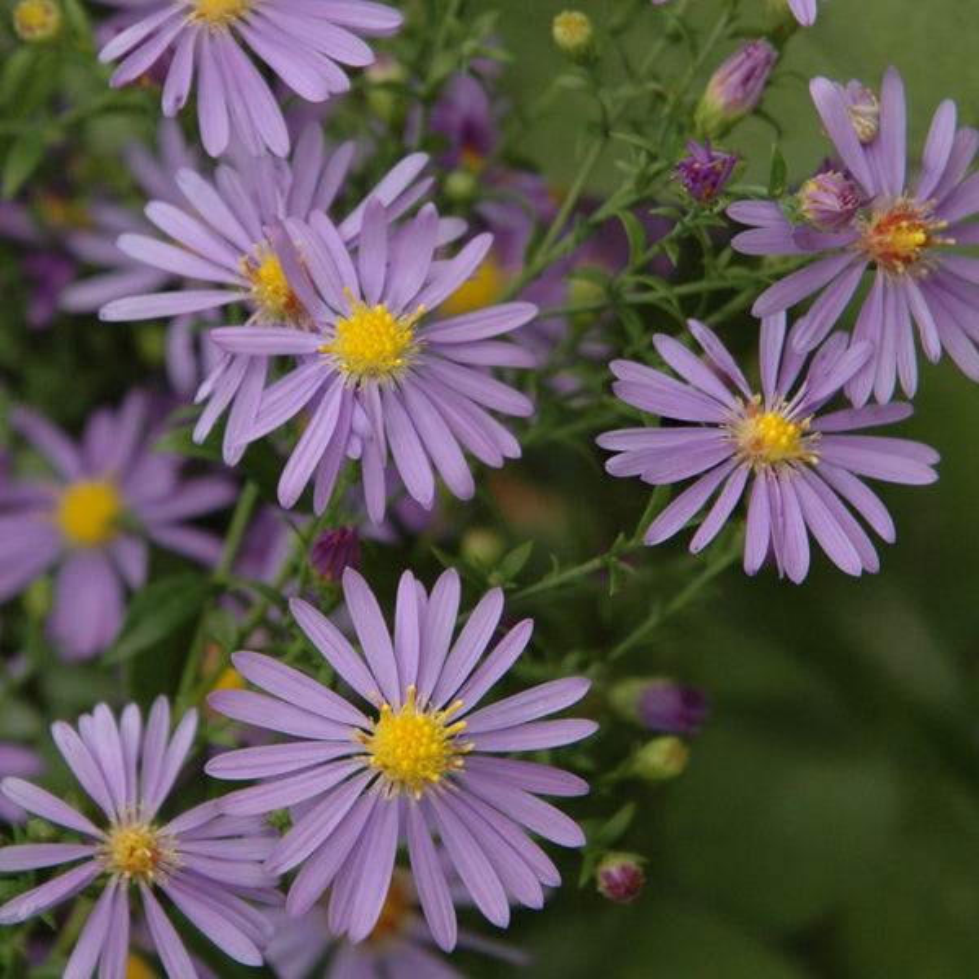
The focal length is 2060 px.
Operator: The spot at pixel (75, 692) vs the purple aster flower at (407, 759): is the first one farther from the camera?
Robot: Yes
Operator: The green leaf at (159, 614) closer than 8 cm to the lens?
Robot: No
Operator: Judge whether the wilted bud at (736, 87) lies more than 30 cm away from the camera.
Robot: No
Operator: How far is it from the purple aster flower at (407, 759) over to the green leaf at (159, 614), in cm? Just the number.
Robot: 3.0
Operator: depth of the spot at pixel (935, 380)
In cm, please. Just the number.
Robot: 19.8
